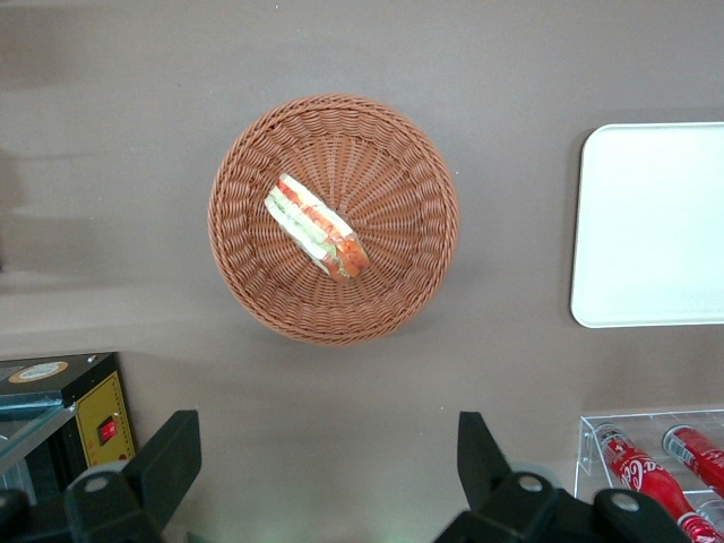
From where this photo was taken, how far away is the sandwich located at column 317, row 224? 46.2 cm
Please tell me the depth of the tray located at column 656, row 226 as seen from the camera. 57.4 cm
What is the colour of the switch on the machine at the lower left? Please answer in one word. Red
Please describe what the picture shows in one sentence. The picture shows an overhead view of a grey surface with a wrapped sandwich in a woven basket, a white tray, red bottles in a clear container, a black and yellow machine, and dark gripper fingers at the lower edge.
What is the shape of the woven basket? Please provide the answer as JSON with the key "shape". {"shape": "round"}
